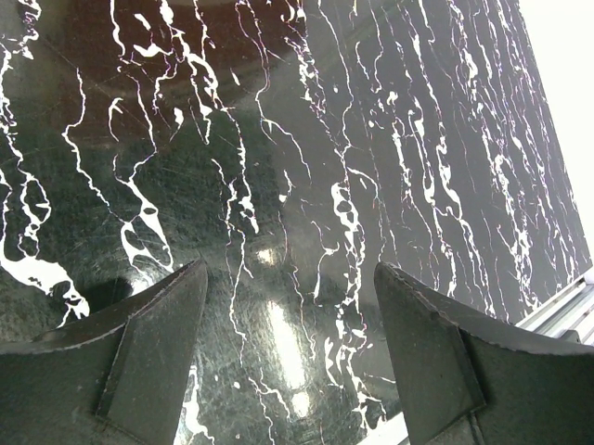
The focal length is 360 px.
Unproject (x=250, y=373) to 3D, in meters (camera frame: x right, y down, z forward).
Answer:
(-0.031, 0.096, 0.234)

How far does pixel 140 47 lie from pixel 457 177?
13.88 inches

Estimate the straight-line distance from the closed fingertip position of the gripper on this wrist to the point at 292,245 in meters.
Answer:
0.122

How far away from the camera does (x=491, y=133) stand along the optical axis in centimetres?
49.7

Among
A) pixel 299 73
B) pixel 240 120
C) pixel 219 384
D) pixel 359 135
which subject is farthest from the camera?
pixel 359 135

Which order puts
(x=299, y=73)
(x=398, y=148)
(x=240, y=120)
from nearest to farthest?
(x=240, y=120) → (x=299, y=73) → (x=398, y=148)

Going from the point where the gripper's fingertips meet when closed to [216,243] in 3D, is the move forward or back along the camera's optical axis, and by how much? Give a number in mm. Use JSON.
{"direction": "forward", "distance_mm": 88}

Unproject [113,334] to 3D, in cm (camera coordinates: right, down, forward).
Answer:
(-3.9, 2.3, 7.6)

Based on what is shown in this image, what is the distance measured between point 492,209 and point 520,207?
0.265ft

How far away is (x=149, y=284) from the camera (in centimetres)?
20.9

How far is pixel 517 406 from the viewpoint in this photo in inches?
2.36

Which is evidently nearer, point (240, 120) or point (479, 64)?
point (240, 120)

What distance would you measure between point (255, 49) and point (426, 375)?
0.881 feet

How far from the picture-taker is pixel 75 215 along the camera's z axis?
0.193 m

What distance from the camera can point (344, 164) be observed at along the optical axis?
31.9 cm

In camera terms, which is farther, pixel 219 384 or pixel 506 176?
pixel 506 176

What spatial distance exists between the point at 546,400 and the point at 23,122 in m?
0.238

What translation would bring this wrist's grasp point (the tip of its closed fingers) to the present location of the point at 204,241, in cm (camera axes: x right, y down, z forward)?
(-5.8, -0.9, 8.3)

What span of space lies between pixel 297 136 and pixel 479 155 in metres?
0.293

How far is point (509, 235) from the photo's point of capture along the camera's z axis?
0.474 metres

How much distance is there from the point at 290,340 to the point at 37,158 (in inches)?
7.40

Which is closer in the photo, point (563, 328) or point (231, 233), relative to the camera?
point (231, 233)

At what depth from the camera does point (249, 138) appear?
0.266 metres

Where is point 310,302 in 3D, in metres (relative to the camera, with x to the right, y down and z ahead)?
(0.009, 0.058, 0.272)

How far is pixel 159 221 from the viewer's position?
0.218 meters

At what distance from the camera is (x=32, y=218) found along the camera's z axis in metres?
0.182

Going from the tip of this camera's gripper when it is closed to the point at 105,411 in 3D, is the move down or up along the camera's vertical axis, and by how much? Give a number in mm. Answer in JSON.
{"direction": "down", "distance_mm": 17}
